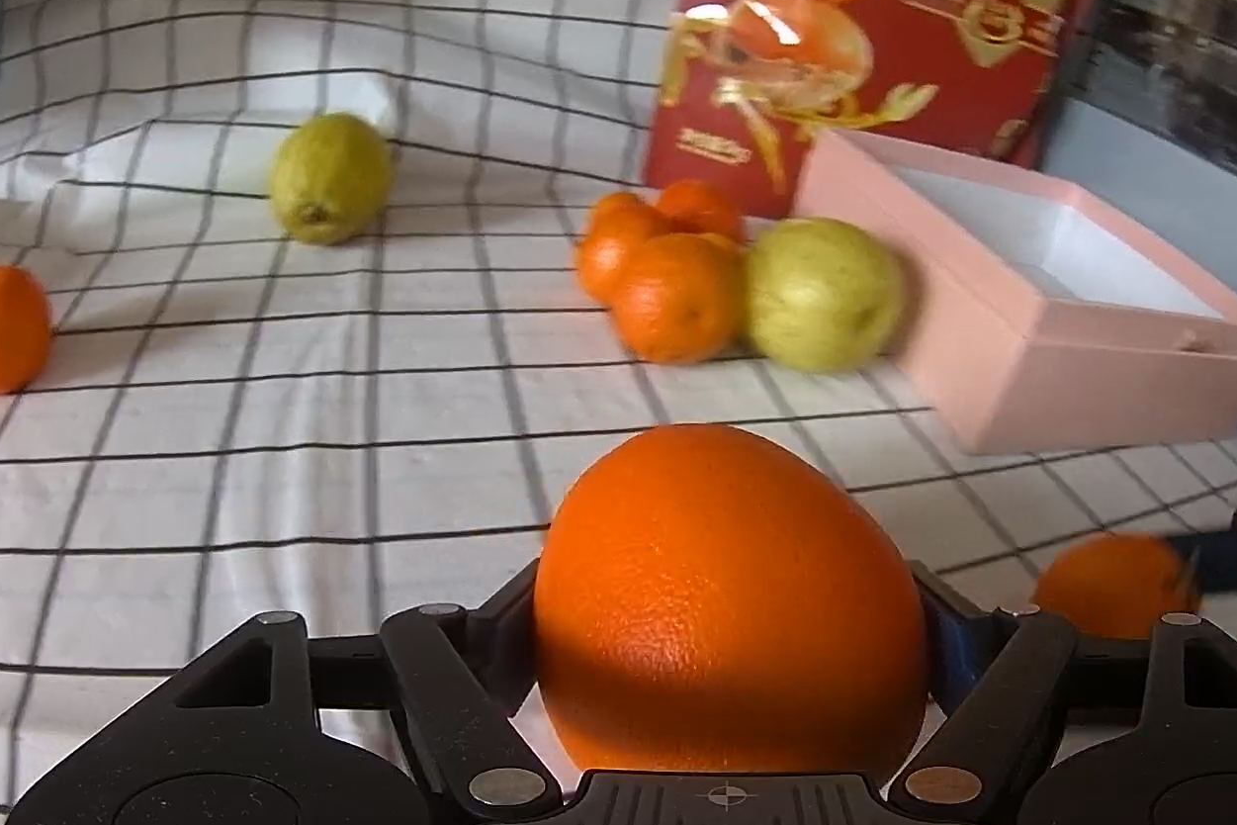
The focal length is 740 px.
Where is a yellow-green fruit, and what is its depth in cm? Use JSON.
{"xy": [334, 161], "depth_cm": 27.2}
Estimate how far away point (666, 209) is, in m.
0.321
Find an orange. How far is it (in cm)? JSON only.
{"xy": [730, 616], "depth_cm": 9.7}
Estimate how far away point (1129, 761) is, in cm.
5.7
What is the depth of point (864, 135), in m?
0.386
